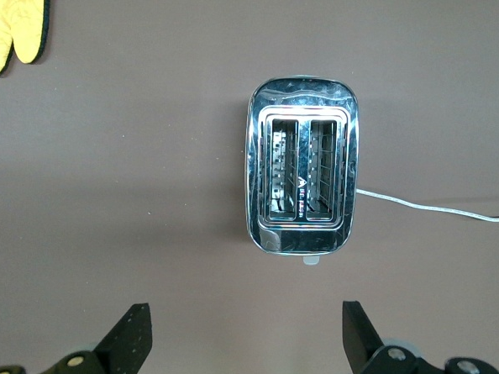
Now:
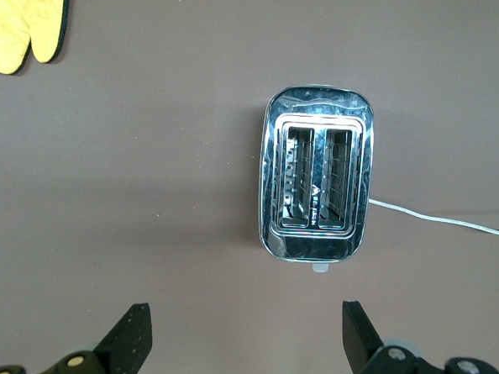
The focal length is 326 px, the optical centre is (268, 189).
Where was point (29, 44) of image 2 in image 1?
[12, 44]
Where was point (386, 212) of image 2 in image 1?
[378, 202]
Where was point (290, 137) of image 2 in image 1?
[276, 130]
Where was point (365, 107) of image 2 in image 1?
[349, 96]
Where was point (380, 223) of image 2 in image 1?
[371, 213]
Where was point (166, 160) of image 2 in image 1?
[155, 158]
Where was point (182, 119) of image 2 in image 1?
[169, 116]
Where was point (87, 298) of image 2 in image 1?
[83, 298]
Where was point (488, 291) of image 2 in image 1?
[483, 278]
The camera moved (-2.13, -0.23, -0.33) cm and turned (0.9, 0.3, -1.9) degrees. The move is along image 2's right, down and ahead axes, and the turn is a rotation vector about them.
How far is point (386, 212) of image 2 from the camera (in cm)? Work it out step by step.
In image 1: (378, 202)
Lens distortion: small
Corrected for the turn = (378, 202) rotated by (-0.9, -0.3, 1.9) degrees = (376, 211)
Shift in x = 376 - 386 = -10 px
Pixels from centre = 376 - 268 = 108 px
Depth = (focal length * move right - pixels from centre * move ahead) / shift = (326 * (-2.13) - 108 * (-0.33)) / (-10) = (-694.38 - (-35.64)) / (-10) = -658.74 / (-10) = 65.9 cm
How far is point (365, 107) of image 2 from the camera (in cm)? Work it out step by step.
In image 1: (349, 96)
Lens distortion: small
Corrected for the turn = (349, 96) rotated by (-0.9, -0.3, 1.9) degrees = (350, 104)
Shift in x = 350 - 365 = -15 px
Pixels from centre = 350 - 268 = 82 px
Depth = (focal length * move right - pixels from centre * move ahead) / shift = (326 * (-2.13) - 82 * (-0.33)) / (-15) = (-694.38 - (-27.06)) / (-15) = -667.32 / (-15) = 44.5 cm
